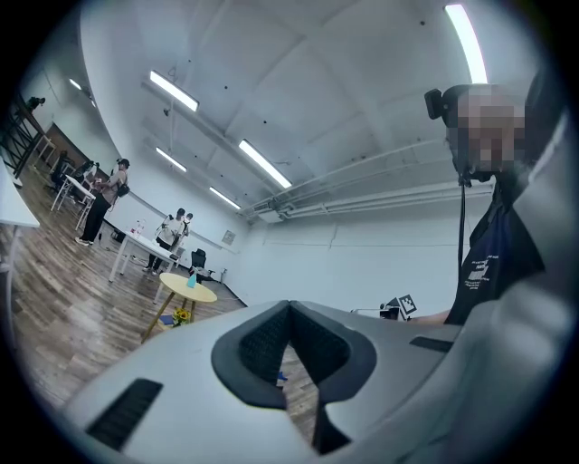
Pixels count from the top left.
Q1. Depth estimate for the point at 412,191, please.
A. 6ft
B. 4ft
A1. A

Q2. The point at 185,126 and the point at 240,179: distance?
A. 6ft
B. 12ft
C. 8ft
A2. C

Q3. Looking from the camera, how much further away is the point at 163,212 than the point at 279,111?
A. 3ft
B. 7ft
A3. B

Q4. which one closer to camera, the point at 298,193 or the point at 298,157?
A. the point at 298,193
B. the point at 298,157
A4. B

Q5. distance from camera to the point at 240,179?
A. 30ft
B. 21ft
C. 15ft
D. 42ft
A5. C

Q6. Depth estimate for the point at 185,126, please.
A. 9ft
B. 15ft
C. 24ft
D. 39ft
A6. A

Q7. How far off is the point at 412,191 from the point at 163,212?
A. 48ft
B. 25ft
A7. B

